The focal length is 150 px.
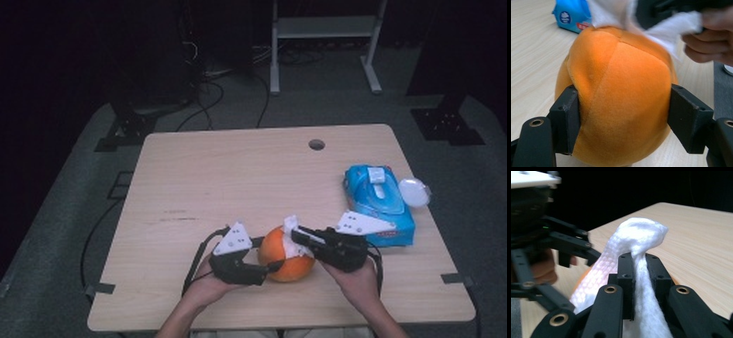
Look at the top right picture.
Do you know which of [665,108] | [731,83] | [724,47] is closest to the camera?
[665,108]

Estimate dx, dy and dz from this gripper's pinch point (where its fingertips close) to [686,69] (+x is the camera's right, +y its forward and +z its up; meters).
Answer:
(0.127, 0.194, 0.034)

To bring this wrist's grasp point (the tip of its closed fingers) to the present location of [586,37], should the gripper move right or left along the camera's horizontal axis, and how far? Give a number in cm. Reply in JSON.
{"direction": "left", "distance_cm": 2.1}

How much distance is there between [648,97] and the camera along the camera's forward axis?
0.084 meters

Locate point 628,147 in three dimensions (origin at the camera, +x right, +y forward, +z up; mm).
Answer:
(4, 86, -37)

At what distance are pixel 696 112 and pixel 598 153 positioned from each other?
5.7 cm

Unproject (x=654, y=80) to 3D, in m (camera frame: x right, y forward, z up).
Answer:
(0.017, 0.084, 0.002)

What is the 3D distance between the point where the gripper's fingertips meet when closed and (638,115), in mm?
33

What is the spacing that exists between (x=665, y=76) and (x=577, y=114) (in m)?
0.054

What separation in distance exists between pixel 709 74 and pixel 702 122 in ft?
0.885

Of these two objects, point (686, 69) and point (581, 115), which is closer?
point (581, 115)

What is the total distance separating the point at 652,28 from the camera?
0.109m

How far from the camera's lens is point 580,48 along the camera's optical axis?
8.7 centimetres

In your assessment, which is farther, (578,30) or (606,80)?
(578,30)

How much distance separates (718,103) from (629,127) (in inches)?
52.07

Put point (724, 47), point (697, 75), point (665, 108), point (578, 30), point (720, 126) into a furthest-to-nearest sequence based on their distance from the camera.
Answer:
point (578, 30) → point (697, 75) → point (724, 47) → point (665, 108) → point (720, 126)

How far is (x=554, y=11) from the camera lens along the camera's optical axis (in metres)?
0.334

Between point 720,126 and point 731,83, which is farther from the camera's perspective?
point 731,83

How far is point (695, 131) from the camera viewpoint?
7.4 centimetres

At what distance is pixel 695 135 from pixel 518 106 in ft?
0.701

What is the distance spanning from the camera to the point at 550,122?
6.4 centimetres

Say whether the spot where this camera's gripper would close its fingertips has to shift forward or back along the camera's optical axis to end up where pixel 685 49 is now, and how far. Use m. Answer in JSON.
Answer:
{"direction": "forward", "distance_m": 0.079}

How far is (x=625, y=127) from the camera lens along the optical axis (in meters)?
0.082

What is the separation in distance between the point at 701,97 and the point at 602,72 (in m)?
0.230

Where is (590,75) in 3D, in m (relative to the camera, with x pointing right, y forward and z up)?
(-0.017, 0.081, 0.004)

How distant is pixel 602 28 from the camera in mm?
92

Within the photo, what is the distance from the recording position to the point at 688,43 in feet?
0.589
